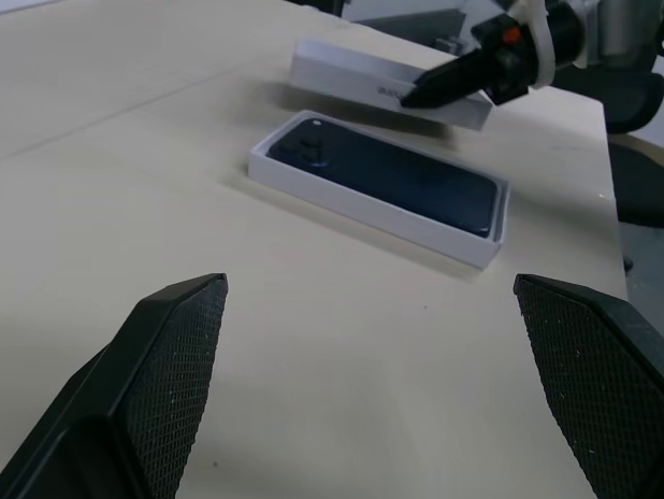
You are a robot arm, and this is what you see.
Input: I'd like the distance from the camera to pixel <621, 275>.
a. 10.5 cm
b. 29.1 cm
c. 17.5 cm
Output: b.
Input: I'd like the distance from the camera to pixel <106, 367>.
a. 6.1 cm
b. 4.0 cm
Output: a.
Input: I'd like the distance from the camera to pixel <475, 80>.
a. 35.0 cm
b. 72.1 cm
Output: a.
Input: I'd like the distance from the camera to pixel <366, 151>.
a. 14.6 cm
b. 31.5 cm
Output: b.
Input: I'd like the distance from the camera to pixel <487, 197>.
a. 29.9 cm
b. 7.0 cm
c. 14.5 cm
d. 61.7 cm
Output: a.
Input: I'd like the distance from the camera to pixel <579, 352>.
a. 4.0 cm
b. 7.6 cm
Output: b.
